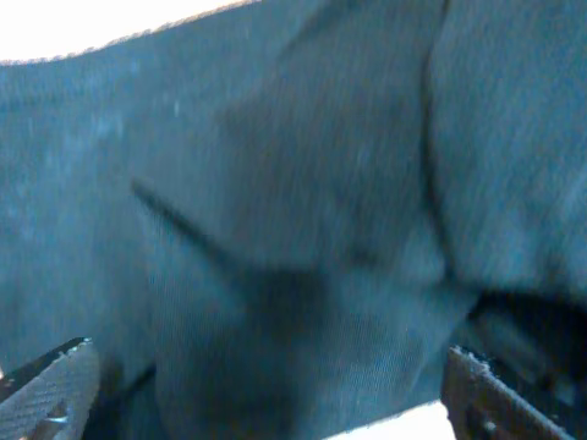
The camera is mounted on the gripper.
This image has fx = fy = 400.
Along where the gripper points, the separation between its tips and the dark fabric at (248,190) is 7.2 centimetres.
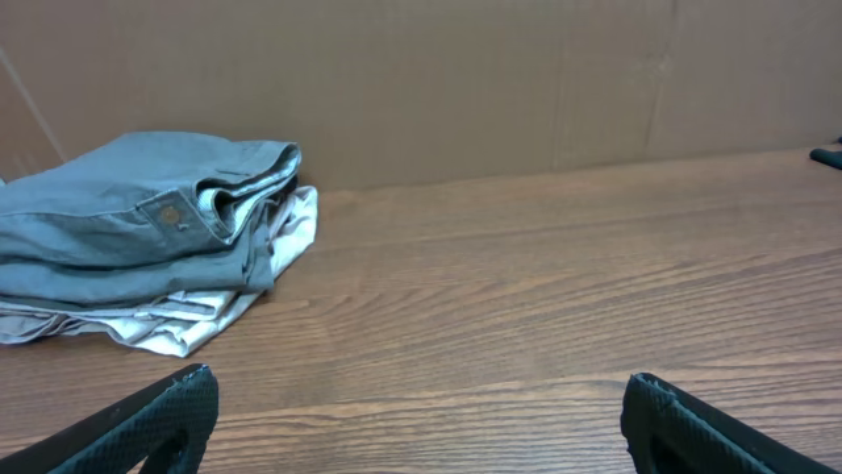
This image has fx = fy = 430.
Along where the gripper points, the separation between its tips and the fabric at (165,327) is 21.4 centimetres.
